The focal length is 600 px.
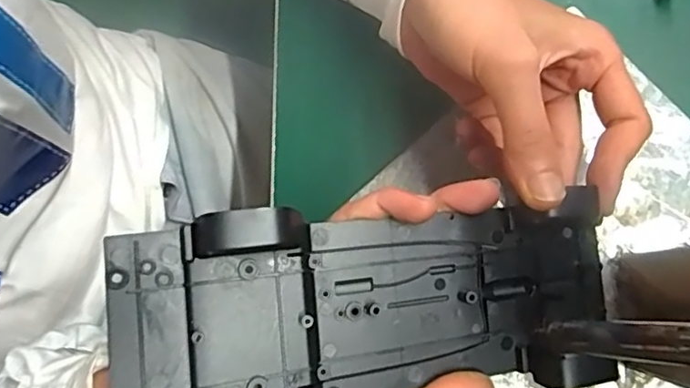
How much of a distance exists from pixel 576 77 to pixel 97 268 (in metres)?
0.29

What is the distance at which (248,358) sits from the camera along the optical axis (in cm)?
21.3

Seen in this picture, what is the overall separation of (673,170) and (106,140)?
13.19 inches

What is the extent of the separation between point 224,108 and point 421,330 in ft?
0.98

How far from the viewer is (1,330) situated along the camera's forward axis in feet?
1.21

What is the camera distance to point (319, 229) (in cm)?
22.7

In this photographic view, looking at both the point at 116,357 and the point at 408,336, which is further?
the point at 408,336

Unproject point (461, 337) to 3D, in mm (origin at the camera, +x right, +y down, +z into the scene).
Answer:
(48, 58, 237)

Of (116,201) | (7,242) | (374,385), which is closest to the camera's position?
(374,385)

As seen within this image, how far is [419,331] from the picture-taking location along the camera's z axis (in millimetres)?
234

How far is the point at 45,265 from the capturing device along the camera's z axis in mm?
366

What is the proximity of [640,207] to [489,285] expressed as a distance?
0.12 metres

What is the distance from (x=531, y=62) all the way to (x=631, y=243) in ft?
0.43

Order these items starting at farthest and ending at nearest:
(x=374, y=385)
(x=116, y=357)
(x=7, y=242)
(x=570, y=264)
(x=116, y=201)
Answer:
(x=116, y=201) > (x=7, y=242) > (x=570, y=264) > (x=374, y=385) > (x=116, y=357)

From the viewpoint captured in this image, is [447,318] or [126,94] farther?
[126,94]

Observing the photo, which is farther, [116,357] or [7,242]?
[7,242]

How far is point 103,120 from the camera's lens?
1.294 ft

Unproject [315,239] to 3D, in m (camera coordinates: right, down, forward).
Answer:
(-0.010, 0.017, 0.226)

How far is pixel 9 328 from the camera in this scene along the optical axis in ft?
1.21

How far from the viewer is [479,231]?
242mm

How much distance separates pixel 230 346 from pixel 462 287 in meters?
0.09

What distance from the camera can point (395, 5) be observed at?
262 mm

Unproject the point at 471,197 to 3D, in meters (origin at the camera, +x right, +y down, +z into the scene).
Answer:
(0.051, 0.001, 0.232)
